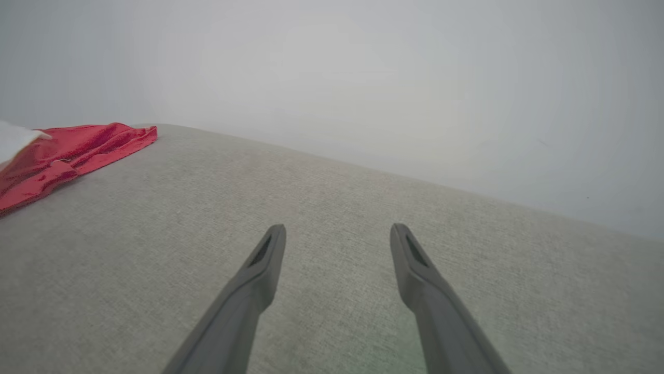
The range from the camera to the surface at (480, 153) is 40.3 cm.
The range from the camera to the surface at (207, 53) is 54.4 cm.
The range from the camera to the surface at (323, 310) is 15.4 cm.
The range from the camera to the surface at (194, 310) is 15.6 cm.
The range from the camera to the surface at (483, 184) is 42.3 cm.
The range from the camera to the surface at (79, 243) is 20.5 cm.
